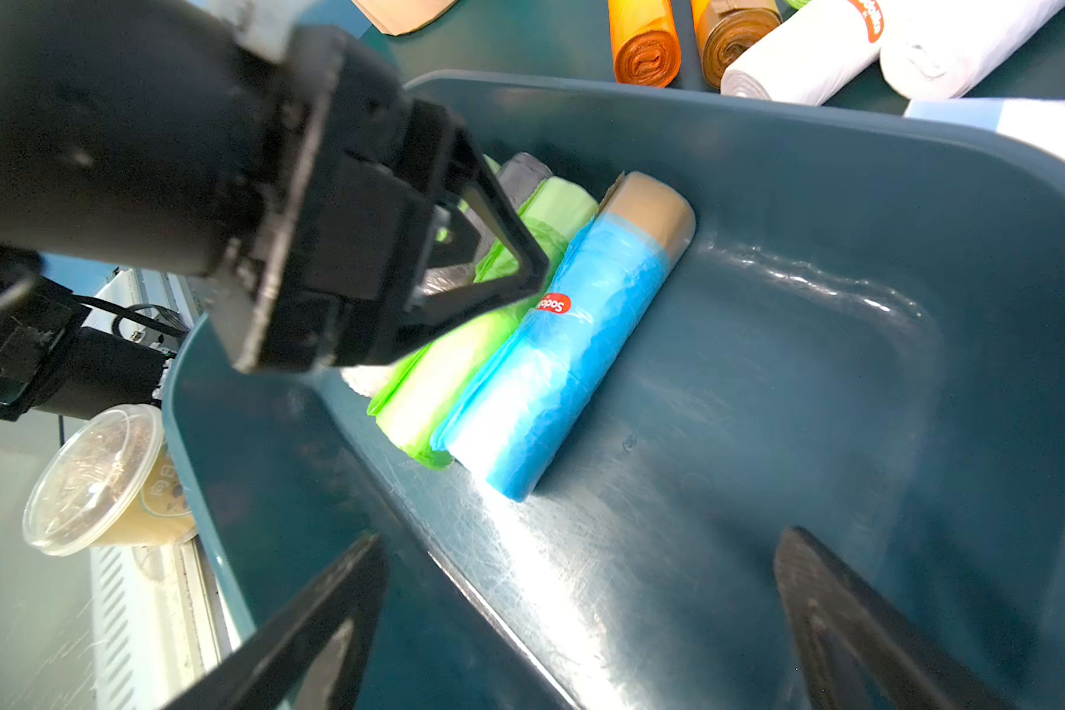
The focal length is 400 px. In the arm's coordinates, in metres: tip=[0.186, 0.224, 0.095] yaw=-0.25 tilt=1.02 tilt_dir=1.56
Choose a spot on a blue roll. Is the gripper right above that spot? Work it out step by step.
Blue roll: pixel (509, 422)
Going straight down, the gripper lands at: (651, 573)
Gap right in the picture ≈ -0.046 m
Gap up in the picture ≈ 0.050 m
Picture right, in the arm's axes = (cos(yaw), sin(yaw)) = (cos(-0.25), sin(-0.25)) = (0.969, -0.247)
Picture up, in the arm's axes = (-sin(yaw), cos(yaw)) = (0.247, 0.969)
Move = gap right × picture right + gap up × picture up = -0.046 × (0.969, -0.247) + 0.050 × (0.247, 0.969) = (-0.032, 0.060) m
New position = tip + move = (0.186, 0.224) + (-0.032, 0.060) = (0.154, 0.284) m
Distance to move = √((-0.032)² + 0.060²) = 0.068 m
Lined up (within 0.02 m)? 0.068 ≥ 0.02, so no
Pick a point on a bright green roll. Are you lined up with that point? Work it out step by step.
Bright green roll: pixel (414, 405)
Going straight down, the gripper lands at: (651, 573)
Gap right in the picture ≈ -0.097 m
Gap up in the picture ≈ 0.063 m
Picture right, in the arm's axes = (cos(yaw), sin(yaw)) = (cos(-0.25), sin(-0.25)) = (0.969, -0.247)
Picture up, in the arm's axes = (-sin(yaw), cos(yaw)) = (0.247, 0.969)
Move = gap right × picture right + gap up × picture up = -0.097 × (0.969, -0.247) + 0.063 × (0.247, 0.969) = (-0.078, 0.085) m
New position = tip + move = (0.186, 0.224) + (-0.078, 0.085) = (0.108, 0.309) m
Distance to move = √((-0.078)² + 0.085²) = 0.115 m
Lined up (within 0.02 m)? 0.115 ≥ 0.02, so no
